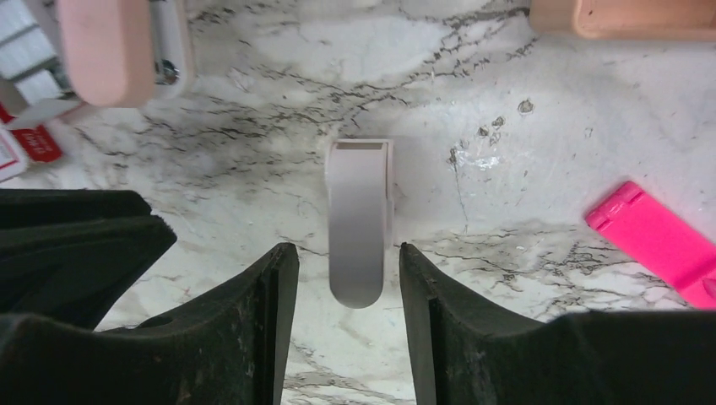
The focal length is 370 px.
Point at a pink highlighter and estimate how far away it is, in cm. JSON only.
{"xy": [637, 224], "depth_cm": 15.9}
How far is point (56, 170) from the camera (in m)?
0.19
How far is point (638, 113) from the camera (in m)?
0.14
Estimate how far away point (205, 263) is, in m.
0.21
